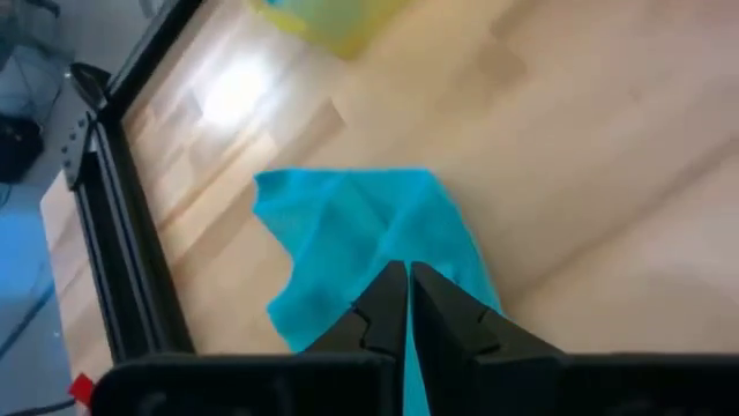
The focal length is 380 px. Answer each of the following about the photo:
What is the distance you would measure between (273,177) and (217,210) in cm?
7.1

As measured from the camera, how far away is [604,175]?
0.166m

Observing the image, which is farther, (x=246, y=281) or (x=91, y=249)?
(x=91, y=249)

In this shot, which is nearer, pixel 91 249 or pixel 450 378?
pixel 450 378

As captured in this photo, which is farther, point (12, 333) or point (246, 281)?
point (12, 333)

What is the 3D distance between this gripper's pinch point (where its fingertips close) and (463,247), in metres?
0.087

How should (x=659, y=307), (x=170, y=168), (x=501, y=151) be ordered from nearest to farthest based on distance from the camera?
(x=659, y=307), (x=501, y=151), (x=170, y=168)

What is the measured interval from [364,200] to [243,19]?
203 mm

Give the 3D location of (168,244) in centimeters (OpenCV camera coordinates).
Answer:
(-17.9, 2.9, 32.4)

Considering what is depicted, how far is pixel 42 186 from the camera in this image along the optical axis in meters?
2.486

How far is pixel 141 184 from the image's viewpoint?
357 mm

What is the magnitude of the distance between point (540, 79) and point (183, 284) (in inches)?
11.75

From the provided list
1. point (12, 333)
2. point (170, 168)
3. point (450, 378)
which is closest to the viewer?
point (450, 378)

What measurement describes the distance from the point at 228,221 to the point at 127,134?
0.189m

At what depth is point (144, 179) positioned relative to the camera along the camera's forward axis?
0.356 metres

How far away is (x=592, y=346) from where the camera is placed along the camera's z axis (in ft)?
0.528

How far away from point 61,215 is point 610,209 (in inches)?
21.41

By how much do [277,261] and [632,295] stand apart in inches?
7.97

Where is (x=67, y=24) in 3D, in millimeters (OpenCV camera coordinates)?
(-2090, -1277, 2531)

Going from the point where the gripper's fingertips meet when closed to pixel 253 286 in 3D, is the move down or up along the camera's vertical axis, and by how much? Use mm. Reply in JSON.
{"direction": "down", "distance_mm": 34}

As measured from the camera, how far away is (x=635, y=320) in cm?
15.5

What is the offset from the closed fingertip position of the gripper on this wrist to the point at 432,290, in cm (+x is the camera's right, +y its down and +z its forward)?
(0.3, -0.1, -2.6)

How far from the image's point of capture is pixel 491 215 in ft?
0.621

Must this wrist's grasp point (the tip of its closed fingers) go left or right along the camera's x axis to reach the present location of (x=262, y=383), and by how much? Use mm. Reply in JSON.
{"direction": "left", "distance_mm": 21}

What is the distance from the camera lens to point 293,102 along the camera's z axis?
0.267m

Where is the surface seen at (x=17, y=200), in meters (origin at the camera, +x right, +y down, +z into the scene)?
(-2.540, -0.080, 2.646)

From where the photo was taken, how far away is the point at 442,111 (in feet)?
0.684
